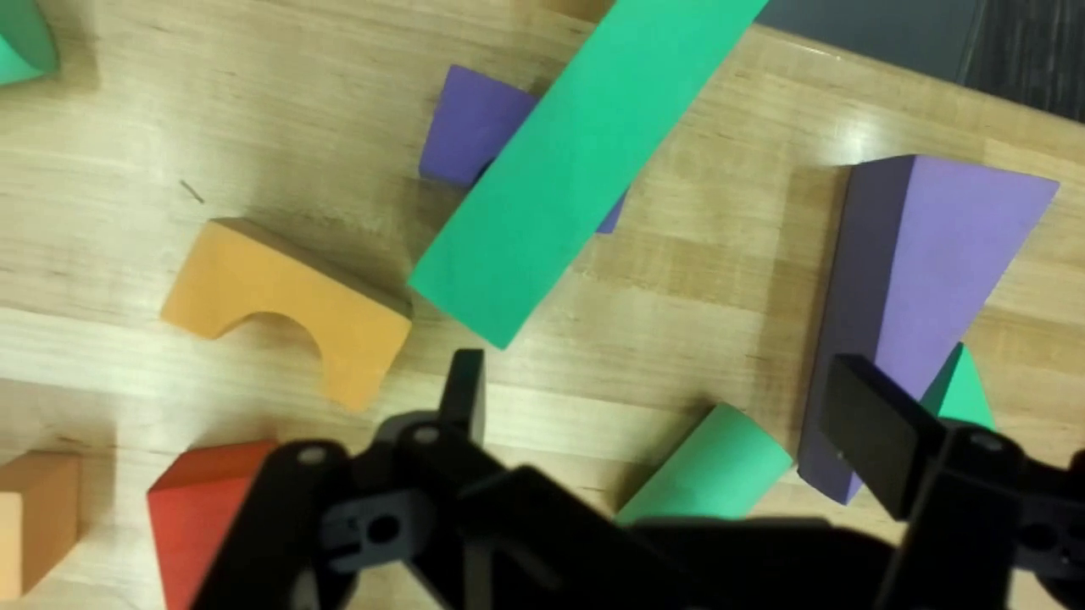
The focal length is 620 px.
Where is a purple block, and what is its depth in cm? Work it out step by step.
Pixel: (475, 127)
Opposite edges: (459, 187), (494, 81)
Span in the image = √((494 - 459)² + (187 - 81)²) = 112 px
True span ≈ 3.8 cm
Distance = focal length · true span / span in the image = 620 · 3.8 / 112 = 21.0 cm
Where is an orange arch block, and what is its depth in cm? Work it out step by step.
Pixel: (289, 284)
Opposite edges: (186, 261), (393, 362)
Span in the image = √((393 - 186)² + (362 - 261)²) = 230 px
True span ≈ 7.4 cm
Distance = focal length · true span / span in the image = 620 · 7.4 / 230 = 19.9 cm
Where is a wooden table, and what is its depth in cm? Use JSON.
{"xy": [703, 279], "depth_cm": 28.1}
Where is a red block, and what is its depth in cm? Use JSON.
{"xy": [199, 517], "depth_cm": 21.5}
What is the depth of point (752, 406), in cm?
29.5
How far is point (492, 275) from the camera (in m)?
0.18
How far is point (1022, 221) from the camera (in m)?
0.26
